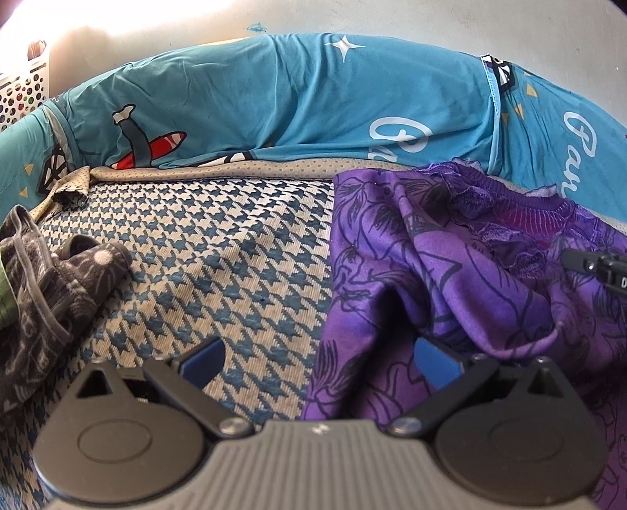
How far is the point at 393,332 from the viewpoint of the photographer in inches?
7.07

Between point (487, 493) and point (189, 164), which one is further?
point (189, 164)

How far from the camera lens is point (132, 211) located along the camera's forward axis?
0.29 m

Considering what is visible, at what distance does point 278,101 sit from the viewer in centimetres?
31.5

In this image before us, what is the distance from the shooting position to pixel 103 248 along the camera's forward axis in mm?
202

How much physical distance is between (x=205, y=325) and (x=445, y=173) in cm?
26.2

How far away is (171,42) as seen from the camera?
1.075 feet

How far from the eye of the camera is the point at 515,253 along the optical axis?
0.23 metres

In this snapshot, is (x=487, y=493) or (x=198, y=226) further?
(x=198, y=226)

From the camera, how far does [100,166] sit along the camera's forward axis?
37.1cm

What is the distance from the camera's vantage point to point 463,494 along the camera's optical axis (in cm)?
3.7

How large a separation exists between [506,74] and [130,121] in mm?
538

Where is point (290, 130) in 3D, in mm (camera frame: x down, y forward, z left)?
(-177, 337, 37)

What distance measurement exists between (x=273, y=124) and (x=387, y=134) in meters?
0.14

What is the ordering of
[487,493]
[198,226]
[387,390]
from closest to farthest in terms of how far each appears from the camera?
[487,493], [387,390], [198,226]

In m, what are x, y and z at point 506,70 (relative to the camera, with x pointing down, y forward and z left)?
(-0.265, 0.259, -0.247)

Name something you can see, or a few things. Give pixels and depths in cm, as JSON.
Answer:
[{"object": "blue-and-cream houndstooth mat", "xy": [220, 251], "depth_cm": 23.5}]

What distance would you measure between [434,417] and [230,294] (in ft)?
0.61
